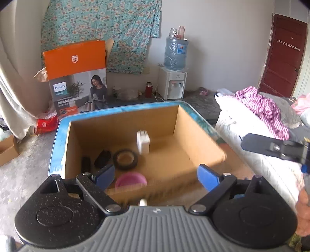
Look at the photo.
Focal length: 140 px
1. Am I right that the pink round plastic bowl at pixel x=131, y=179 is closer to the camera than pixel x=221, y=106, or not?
yes
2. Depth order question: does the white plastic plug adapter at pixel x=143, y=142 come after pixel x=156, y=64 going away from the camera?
no
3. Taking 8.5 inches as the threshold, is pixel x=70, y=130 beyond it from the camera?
yes
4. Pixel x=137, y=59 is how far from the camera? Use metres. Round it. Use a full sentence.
Pixel x=137, y=59 lies at roughly 1.58 metres from the camera.
